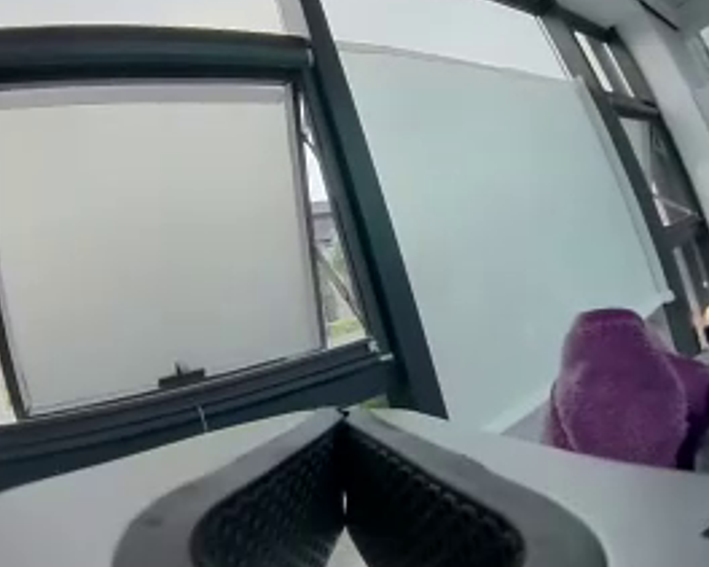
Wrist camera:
deeper object, the spot at pixel (396, 116) vs the spot at pixel (189, 90) = spot at pixel (396, 116)
range the spot at pixel (422, 433) to the spot at pixel (396, 116) (mm) = 1161
the spot at pixel (683, 100)/the spot at pixel (283, 444) farther from lens = spot at pixel (683, 100)
the spot at pixel (422, 433) depth from viewpoint (mm) = 97
spatial distance the spot at pixel (670, 184) to the spot at pixel (283, 444) (mm) = 2901
